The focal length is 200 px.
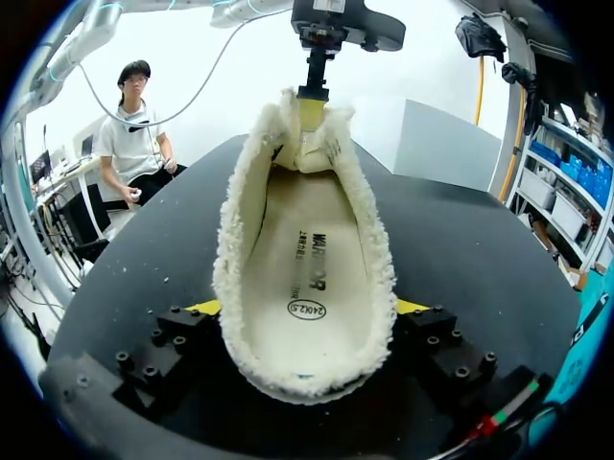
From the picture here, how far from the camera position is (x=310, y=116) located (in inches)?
6.64

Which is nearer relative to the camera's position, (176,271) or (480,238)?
(176,271)

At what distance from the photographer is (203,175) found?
0.286m

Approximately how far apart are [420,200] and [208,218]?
0.875ft

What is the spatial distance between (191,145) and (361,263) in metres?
1.577

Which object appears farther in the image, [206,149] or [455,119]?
[206,149]

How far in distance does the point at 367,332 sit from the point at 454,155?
391 millimetres

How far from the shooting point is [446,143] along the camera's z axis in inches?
11.27

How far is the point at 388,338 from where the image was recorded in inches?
2.51

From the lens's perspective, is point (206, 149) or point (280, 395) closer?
point (280, 395)

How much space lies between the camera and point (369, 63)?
3.139 ft

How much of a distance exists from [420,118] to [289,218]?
0.979 ft

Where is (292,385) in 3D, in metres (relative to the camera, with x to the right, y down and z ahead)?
(-0.005, 0.051, 0.051)

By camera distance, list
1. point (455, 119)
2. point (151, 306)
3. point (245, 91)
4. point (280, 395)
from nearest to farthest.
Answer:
point (280, 395)
point (151, 306)
point (455, 119)
point (245, 91)

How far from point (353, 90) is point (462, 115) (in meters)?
0.974

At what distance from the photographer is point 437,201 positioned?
9.98 inches

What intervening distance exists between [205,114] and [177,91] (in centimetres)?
33.0

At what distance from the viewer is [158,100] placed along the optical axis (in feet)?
3.162

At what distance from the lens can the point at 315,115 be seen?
0.553 feet

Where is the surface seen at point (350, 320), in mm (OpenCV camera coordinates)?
(19, 41, 82)

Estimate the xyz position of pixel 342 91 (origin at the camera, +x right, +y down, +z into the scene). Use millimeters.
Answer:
(227, -891, 1082)

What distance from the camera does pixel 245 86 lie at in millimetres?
1075

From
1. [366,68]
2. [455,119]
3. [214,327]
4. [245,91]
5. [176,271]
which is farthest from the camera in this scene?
[245,91]
